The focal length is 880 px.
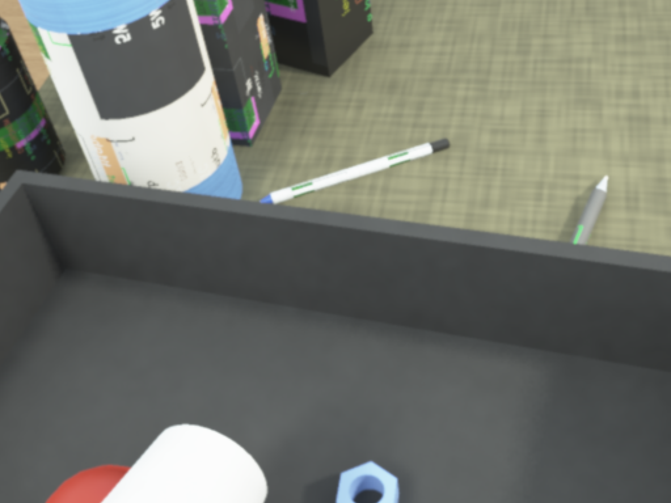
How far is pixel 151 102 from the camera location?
0.474 metres

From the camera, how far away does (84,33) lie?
1.435 ft

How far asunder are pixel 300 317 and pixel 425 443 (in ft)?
0.347

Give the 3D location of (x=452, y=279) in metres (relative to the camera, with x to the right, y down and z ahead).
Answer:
(0.058, 0.014, 0.438)

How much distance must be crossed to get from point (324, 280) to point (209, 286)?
0.253ft

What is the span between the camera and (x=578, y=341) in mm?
443

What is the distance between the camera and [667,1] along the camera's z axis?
661mm

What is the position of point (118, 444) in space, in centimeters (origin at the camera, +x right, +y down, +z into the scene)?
(-11.1, 9.9, 44.8)

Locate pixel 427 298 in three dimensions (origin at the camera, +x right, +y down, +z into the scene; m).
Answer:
(0.048, 0.024, 0.454)

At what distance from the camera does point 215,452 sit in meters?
0.329

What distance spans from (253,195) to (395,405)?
18.9 centimetres

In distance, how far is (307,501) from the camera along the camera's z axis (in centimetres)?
41.4

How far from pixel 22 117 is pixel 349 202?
0.217m

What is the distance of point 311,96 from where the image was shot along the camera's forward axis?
0.637 meters

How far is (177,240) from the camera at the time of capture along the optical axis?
484mm

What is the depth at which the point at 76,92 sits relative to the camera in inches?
18.49
